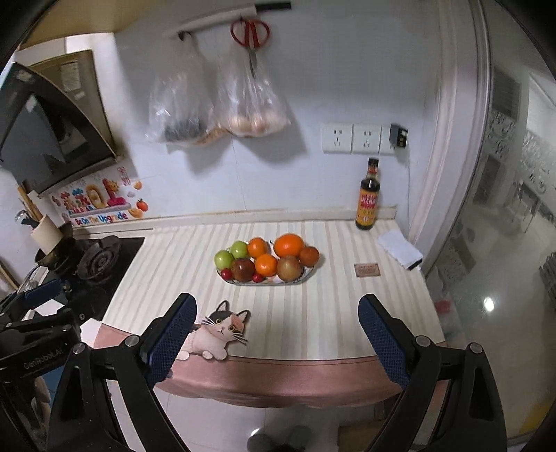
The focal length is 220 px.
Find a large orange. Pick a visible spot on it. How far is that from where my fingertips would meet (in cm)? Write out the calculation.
Where the fingertips would meet: at (278, 294), depth ≈ 12.9 cm
Large orange: at (288, 243), depth ≈ 57.4 cm
Ahead = object depth − fingertip depth = 57.4 − 12.9 = 44.5 cm
Right of the fingertips ≈ 3.2 cm
Down from the fingertips ≈ -1.5 cm
Distance = √(ahead² + right² + down²) = √(44.5² + 3.2² + (-1.5)²) = 44.6 cm
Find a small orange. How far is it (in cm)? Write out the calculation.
Position in the image: (265, 264)
Opposite edges: (264, 276), (267, 253)
Span in pixels = √((267 − 264)² + (276 − 253)²) = 23 px
True span ≈ 6.1 cm
Distance from the camera = focal length × true span ÷ span in pixels = 220 × 6.1 ÷ 23 = 58.3 cm
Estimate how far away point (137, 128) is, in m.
0.53
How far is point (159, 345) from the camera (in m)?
0.07
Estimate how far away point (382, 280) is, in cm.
53.7
